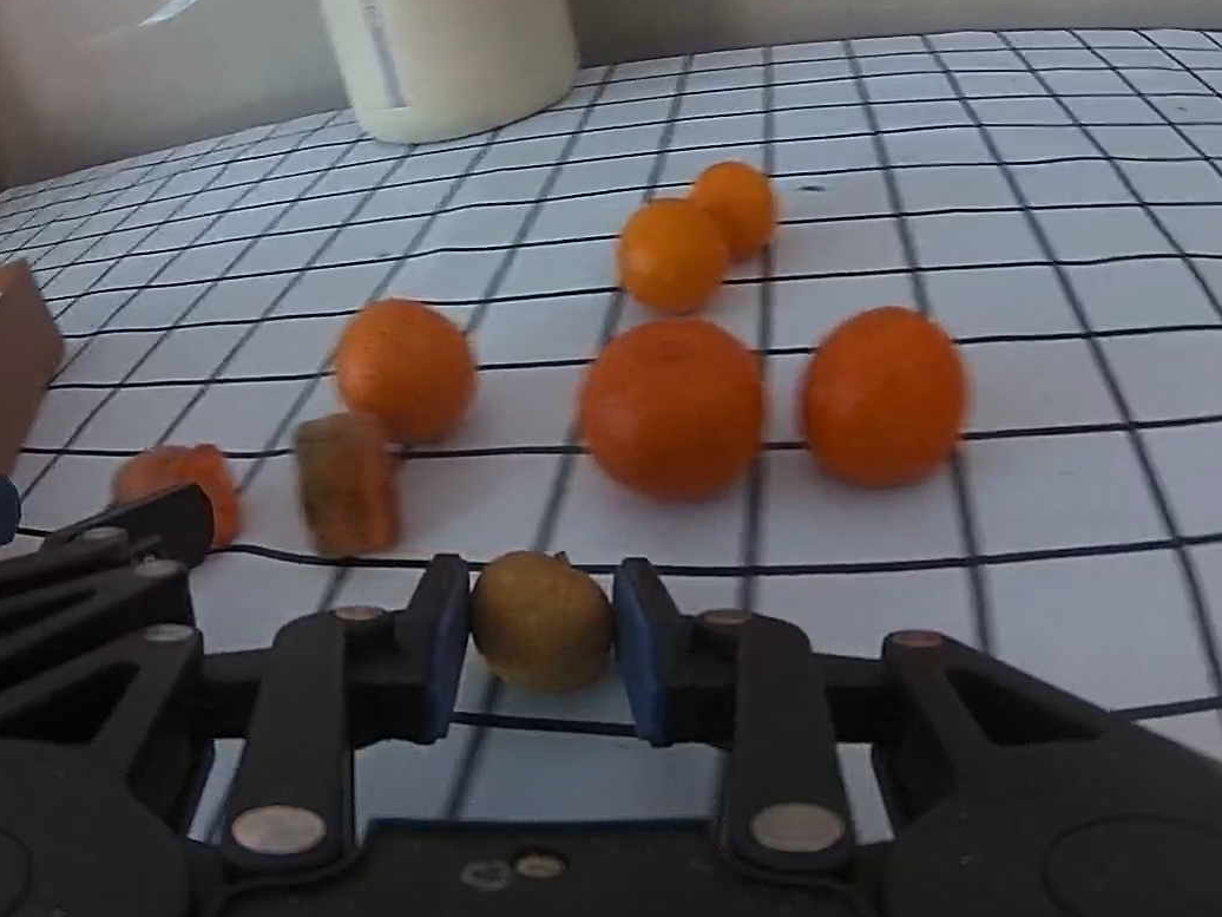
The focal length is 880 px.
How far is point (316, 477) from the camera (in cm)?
19.7
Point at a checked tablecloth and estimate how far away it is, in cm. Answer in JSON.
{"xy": [1092, 302], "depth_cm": 22.4}
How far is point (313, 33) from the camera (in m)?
0.589
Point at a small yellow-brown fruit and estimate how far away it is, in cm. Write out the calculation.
Position in the image: (543, 622)
Endpoints: (543, 552), (543, 694)
Size in the image = 694 - 552 = 142 px
Real size ≈ 2.2 cm
Distance from the camera = focal length * real size / size in the image = 880 * 2.2 / 142 = 13.6 cm
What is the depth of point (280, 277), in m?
0.361
